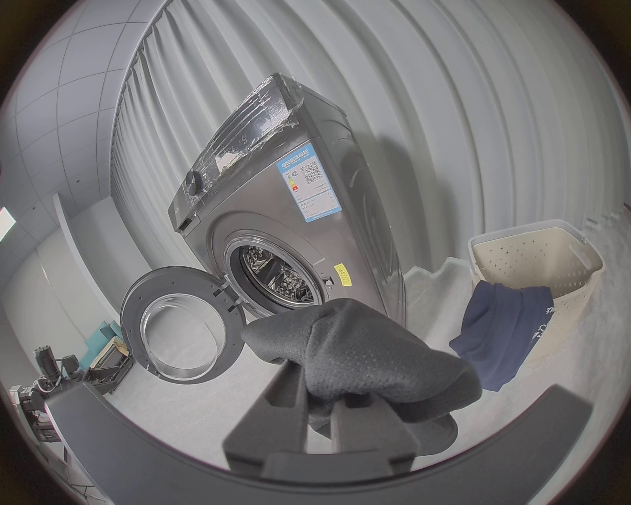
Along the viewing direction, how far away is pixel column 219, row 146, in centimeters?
Roughly 26.2cm

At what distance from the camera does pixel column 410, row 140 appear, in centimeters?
Roughly 53.3cm

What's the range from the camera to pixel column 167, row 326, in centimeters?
Roughly 42.2cm

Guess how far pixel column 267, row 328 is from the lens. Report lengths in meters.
Roughly 0.089m

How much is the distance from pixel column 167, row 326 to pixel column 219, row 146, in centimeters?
Roughly 56.5cm

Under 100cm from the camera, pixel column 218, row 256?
Yes

